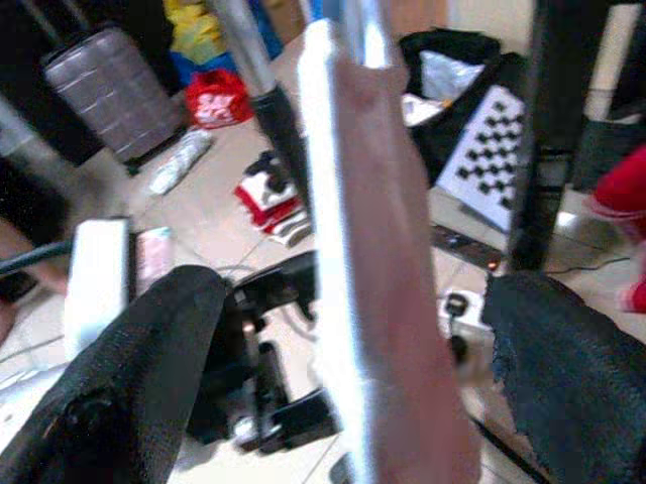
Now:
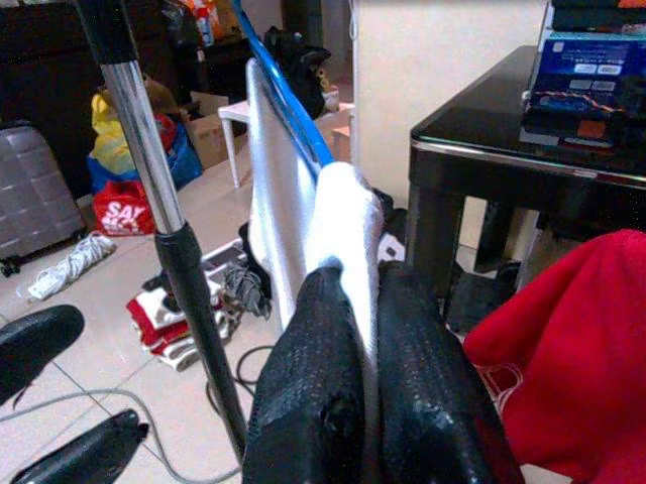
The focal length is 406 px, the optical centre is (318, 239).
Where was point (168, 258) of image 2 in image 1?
[266, 122]
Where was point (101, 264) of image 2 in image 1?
[205, 157]
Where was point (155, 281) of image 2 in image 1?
[256, 166]
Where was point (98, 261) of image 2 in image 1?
[202, 154]
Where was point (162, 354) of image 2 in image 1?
[272, 233]
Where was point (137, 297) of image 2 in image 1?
[242, 183]
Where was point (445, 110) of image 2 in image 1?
out of view
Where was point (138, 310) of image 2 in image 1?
[244, 195]
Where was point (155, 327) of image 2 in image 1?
[263, 208]
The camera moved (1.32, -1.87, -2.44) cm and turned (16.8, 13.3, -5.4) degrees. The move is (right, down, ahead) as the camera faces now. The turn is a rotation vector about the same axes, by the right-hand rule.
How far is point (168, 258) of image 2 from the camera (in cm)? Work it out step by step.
Same point in image 1: (266, 122)
Lens distortion: small
Corrected for the turn = (266, 122) rotated by (-16.8, -13.3, 5.4) degrees = (175, 233)
Disparity in y = 233 - 258 = -25 px
Pixels from centre = 233 - 239 = -6 px
Depth = (focal length × move down - pixels from centre × move ahead) / disparity = (406 × (-1.87) - (-6) × (-2.44)) / (-25) = (-759.22 - 14.64) / (-25) = -773.86 / (-25) = 31.0 cm
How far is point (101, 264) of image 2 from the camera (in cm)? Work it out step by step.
Same point in image 1: (205, 157)
Lens distortion: small
Corrected for the turn = (205, 157) rotated by (-16.8, -13.3, 5.4) degrees = (101, 260)
Disparity in y = 260 - 264 = -4 px, too small to triangulate
Depth by eye ≈ 160.1 cm
